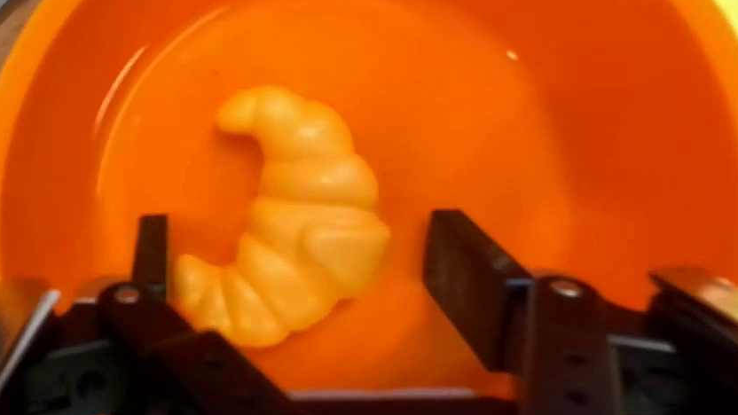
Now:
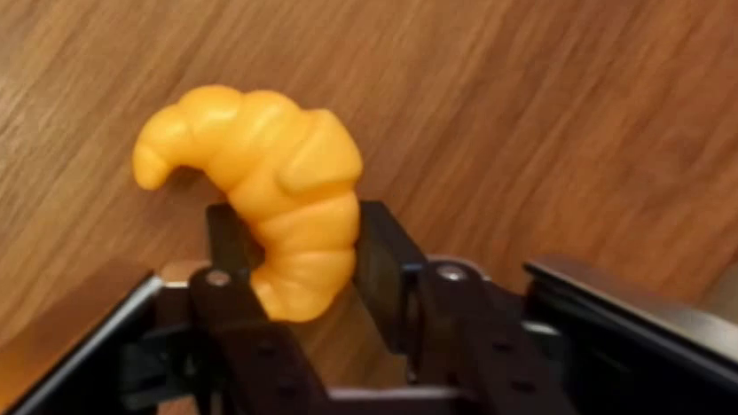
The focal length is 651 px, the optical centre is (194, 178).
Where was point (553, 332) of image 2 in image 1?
on the gripper
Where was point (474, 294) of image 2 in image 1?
on the gripper
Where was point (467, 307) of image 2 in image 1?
on the gripper
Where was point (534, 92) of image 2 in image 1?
out of view
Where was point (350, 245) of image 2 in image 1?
moved
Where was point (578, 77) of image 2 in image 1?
out of view
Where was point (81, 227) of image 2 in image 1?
out of view
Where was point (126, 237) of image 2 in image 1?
out of view
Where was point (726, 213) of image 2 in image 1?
out of view
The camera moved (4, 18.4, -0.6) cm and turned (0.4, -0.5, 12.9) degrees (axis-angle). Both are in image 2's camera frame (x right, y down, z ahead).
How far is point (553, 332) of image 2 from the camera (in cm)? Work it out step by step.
In image 1: it moves with the camera, so can't triangulate
Estimated depth ≈ 11.7 cm
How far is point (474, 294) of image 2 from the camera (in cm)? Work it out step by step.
In image 1: it moves with the camera, so can't triangulate
Estimated depth ≈ 12.0 cm
